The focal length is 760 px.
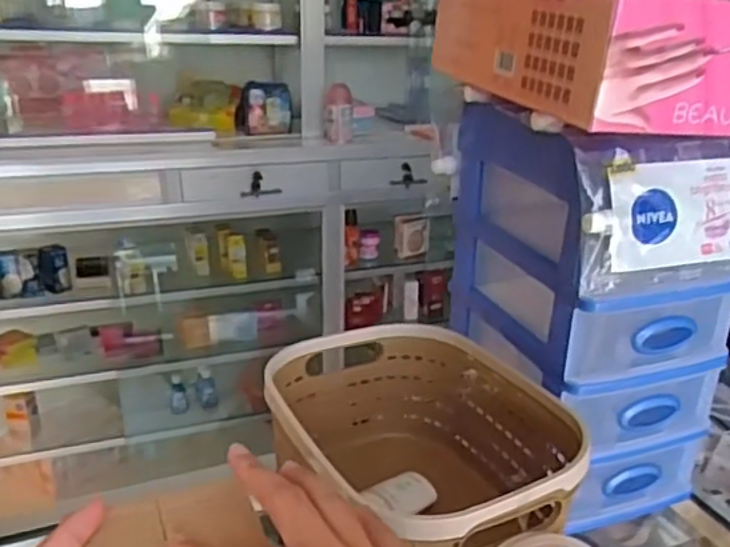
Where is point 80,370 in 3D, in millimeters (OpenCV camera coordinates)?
(-659, 230, 1779)

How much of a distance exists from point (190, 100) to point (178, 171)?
12.49 inches

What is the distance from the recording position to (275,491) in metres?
0.320

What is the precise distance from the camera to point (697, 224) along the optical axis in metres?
0.427

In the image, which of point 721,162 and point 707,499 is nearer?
point 721,162

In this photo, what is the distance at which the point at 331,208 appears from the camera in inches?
71.61

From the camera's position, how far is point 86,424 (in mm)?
1846

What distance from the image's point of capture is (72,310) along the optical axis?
1.748m

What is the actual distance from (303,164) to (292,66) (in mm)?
356

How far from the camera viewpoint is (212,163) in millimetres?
1671

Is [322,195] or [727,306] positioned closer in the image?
[727,306]

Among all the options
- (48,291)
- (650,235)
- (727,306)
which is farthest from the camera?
(48,291)

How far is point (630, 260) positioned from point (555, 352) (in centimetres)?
8.3

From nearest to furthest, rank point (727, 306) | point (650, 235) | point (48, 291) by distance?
point (650, 235), point (727, 306), point (48, 291)

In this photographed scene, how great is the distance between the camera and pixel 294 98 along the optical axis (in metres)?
1.896

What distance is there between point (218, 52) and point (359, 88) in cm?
39.6

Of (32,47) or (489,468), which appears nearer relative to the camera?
(489,468)

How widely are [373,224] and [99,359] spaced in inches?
29.06

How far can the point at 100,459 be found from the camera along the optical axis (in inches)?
75.97

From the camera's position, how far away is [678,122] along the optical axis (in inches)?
15.45

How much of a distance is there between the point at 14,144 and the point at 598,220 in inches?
61.93

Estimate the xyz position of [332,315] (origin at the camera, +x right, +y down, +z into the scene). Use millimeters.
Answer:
(-77, 108, 1860)

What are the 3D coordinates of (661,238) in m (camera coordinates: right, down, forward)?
(0.167, -0.019, 0.420)
